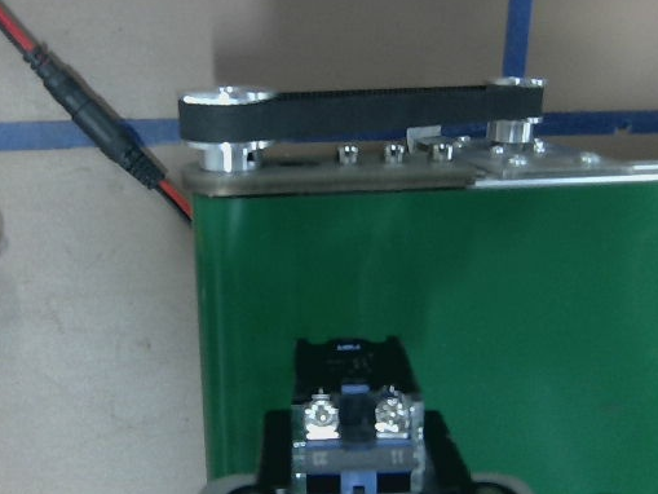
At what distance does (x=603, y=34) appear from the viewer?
24.6 cm

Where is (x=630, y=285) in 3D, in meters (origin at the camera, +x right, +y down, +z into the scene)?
(0.099, 0.012, 0.201)

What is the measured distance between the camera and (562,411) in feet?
0.692

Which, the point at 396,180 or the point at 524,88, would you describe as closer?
the point at 396,180

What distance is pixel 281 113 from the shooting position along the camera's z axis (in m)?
0.159

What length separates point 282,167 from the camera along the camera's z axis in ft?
0.545

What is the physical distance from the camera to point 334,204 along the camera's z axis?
0.549ft

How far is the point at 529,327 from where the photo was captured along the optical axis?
0.646 feet

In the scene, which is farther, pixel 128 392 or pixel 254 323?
pixel 128 392

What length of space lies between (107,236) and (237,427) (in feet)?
0.303

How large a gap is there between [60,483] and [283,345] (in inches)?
5.83

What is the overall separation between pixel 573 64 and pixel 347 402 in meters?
0.184

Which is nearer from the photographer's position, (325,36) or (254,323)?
(254,323)

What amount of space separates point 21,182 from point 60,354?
7.1 centimetres

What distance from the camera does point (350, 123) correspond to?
16.9 cm

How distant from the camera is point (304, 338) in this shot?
179 mm

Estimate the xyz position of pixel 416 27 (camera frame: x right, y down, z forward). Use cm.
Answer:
(3.3, -8.3, 22.8)

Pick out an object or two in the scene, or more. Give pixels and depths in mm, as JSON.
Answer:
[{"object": "yellow-capped button", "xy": [352, 417], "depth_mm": 135}]
